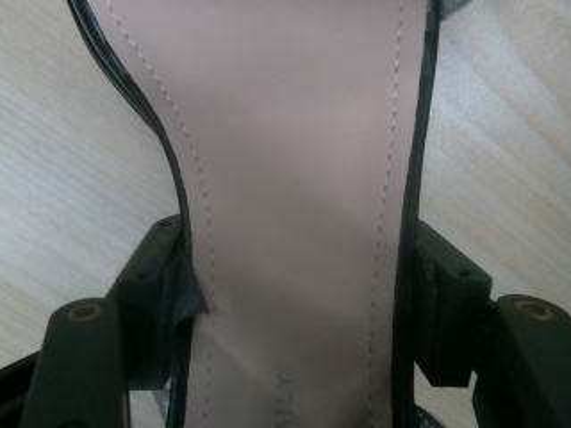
Question: Find a black sandal. Give the pixel, then the depth in centimeters.
Answer: (300, 179), 7 centimeters

Question: From the camera's point of view, which is nearer: point (50, 24) or point (486, 359)? Reply in plain English.
Answer: Point (486, 359) is closest.

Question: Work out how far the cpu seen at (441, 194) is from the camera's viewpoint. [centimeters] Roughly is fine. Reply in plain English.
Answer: I don't see the cpu anywhere in the frame.

